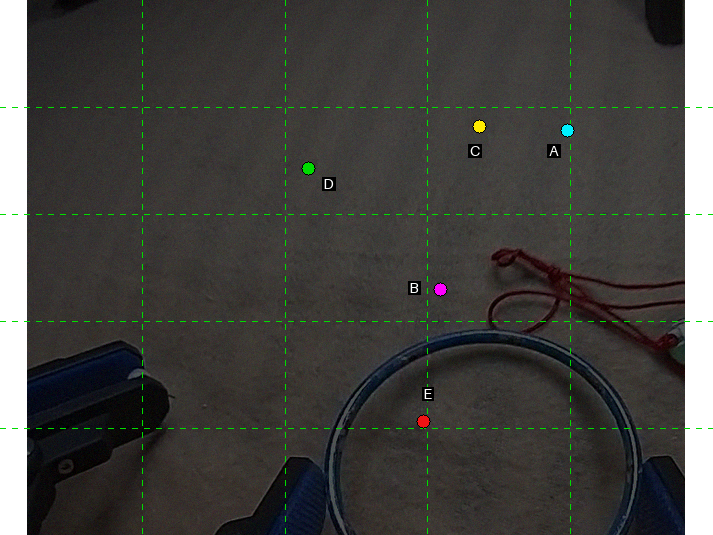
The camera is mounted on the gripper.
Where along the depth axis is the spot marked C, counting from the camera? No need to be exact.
That's 18 centimeters.
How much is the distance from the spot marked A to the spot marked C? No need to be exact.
Approximately 3 centimeters.
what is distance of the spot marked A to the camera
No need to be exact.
Maybe 17 centimeters.
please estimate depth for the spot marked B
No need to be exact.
Looks like 15 centimeters.
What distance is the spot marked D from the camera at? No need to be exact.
Roughly 19 centimeters.
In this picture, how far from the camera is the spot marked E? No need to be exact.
Estimated at 14 centimeters.
